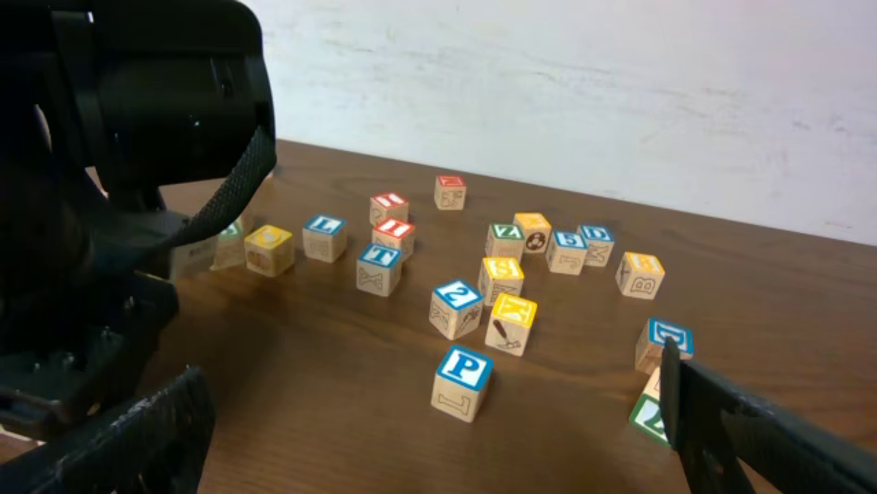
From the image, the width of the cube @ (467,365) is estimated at 3 cm.
